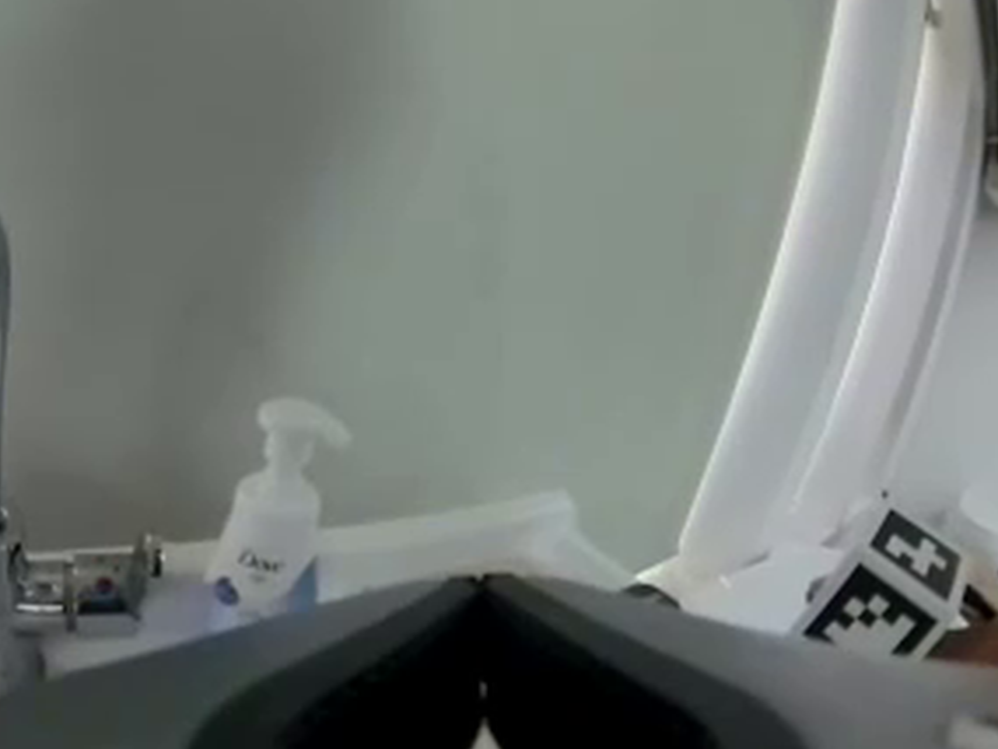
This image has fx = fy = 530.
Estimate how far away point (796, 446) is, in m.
1.046
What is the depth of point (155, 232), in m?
0.374
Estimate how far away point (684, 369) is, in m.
0.945
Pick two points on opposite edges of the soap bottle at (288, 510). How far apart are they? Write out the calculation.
Actual size ≈ 4.5 cm
Edges: (237, 494), (320, 521)
Apparent size = √((320 - 237)² + (521 - 494)²) = 87 px
